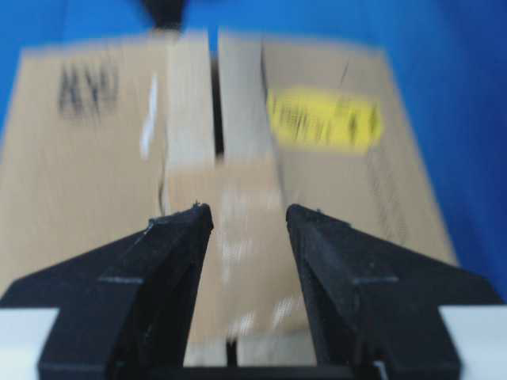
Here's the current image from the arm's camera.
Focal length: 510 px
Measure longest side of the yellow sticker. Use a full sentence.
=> Physically, the yellow sticker is about 6.0 centimetres in length.
